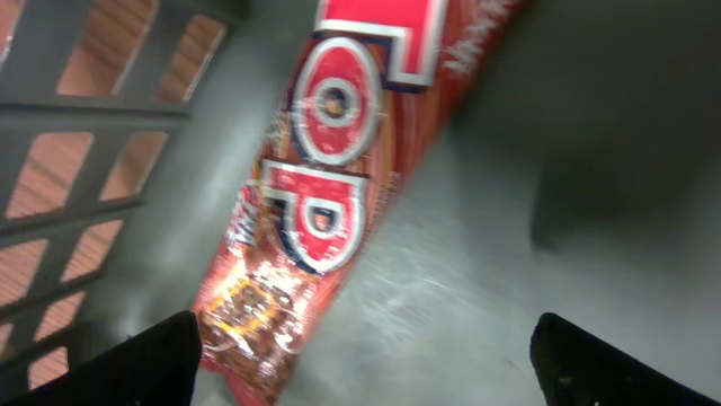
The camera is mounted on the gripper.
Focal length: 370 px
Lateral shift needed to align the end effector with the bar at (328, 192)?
Left by 0.9cm
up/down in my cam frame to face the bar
Up
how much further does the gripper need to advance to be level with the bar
About 2.5cm
